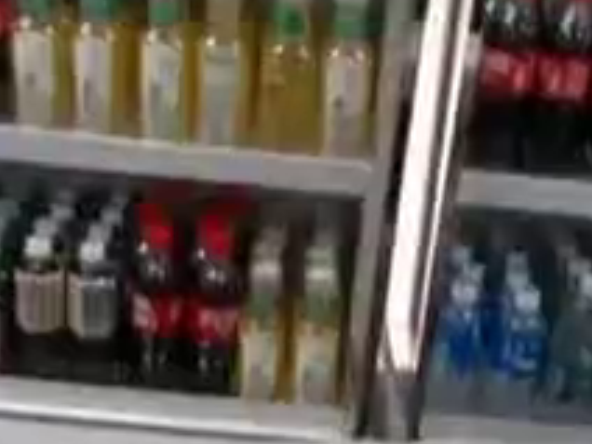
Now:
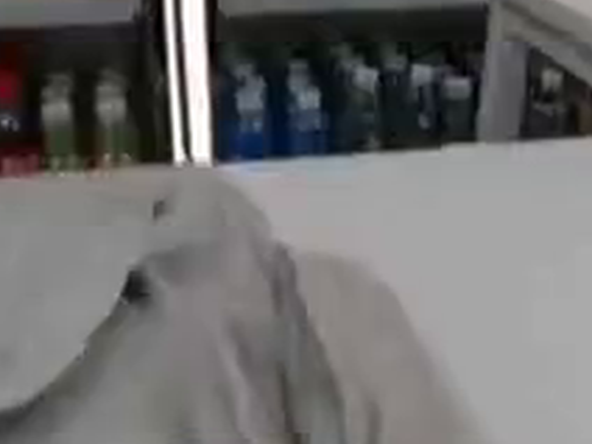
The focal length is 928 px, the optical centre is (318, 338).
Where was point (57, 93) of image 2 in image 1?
[269, 252]
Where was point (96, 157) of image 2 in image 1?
[295, 323]
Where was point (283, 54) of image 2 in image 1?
[502, 241]
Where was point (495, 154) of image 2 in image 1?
out of view
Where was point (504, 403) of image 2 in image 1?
out of view
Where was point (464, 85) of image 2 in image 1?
out of view
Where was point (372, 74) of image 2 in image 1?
out of view
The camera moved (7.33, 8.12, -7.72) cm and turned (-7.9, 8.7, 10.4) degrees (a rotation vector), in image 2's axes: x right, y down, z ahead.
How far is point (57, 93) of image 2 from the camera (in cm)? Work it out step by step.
Match in image 1: (269, 252)
Lens distortion: small
Corrected for the turn = (269, 252) rotated by (7.9, -8.7, -10.4) degrees = (96, 142)
Parallax in y = 142 - 93 = 49 px
Pixels from centre = 142 - 338 = -196 px
Depth = (focal length * move down - pixels from centre * move ahead) / parallax = (928 * 8.12 - (-196) * (-7.72)) / 49 = (7535.36 - 1513.12) / 49 = 6022.24 / 49 = 122.9 cm
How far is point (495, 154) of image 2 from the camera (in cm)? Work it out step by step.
Match in image 1: out of view, so can't triangulate
Depth by eye ~ 51.6 cm
